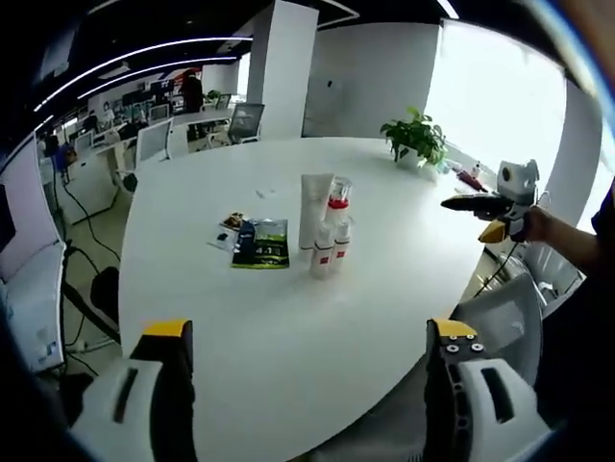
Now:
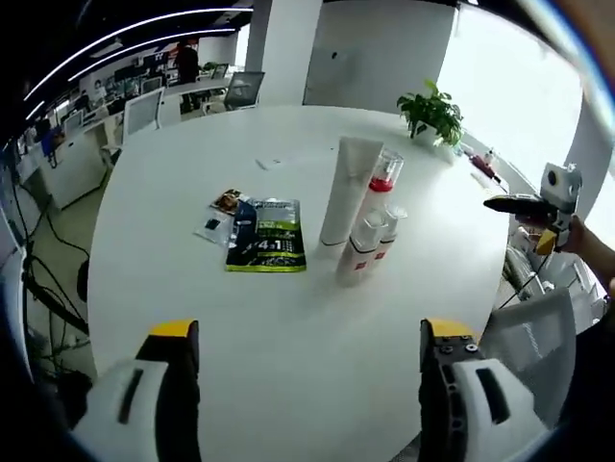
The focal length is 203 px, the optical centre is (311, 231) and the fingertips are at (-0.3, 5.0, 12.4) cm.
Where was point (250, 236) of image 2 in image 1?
[250, 245]
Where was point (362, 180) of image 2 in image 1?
[321, 201]
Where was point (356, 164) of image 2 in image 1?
[315, 190]
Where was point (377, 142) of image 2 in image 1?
[329, 174]
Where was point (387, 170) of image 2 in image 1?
[342, 193]
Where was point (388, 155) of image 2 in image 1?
[341, 182]
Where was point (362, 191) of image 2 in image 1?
[322, 209]
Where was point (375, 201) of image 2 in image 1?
[334, 215]
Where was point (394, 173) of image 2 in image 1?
[347, 195]
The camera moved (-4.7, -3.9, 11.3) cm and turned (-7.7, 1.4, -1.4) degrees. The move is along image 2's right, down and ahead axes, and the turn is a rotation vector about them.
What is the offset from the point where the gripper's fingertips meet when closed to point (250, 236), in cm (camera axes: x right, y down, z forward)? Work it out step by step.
Same point in image 1: (250, 245)
Lens distortion: small
Corrected for the turn = (250, 245) rotated by (7.7, -1.4, 1.4) degrees = (245, 216)
Disparity in y = 216 - 236 = -20 px
Pixels from centre = 216 - 231 = -15 px
Depth = (focal length * move down - pixels from centre * move ahead) / disparity = (203 * (-3.9) - (-15) * 11.3) / (-20) = (-791.7 - (-169.5)) / (-20) = -622.2 / (-20) = 31.1 cm
Right of the camera: about -9.6 cm
Down from the camera: about 0.8 cm
Offset = (right, down, depth) - fingertips = (-9.6, 0.8, 31.1) - (-0.3, 5.0, 12.4) = (-9.3, -4.2, 18.7) cm
If I closed now, would that point be between the fingertips? no
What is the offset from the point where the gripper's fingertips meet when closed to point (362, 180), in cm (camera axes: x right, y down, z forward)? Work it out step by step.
Same point in image 1: (321, 201)
Lens distortion: small
Corrected for the turn = (321, 201) rotated by (7.7, -1.4, 1.4) degrees = (317, 173)
Disparity in x = 317 - 362 = -45 px
Pixels from centre = 317 - 311 = 6 px
Depth = (focal length * move right - pixels from centre * move ahead) / disparity = (203 * (-4.7) - 6 * 11.3) / (-45) = (-954.1 - 67.8) / (-45) = -1021.9 / (-45) = 22.7 cm
Right of the camera: about 6.0 cm
Down from the camera: about -5.9 cm
Offset = (right, down, depth) - fingertips = (6.0, -5.9, 22.7) - (-0.3, 5.0, 12.4) = (6.3, -10.9, 10.3) cm
If I closed now, would that point be between the fingertips? no
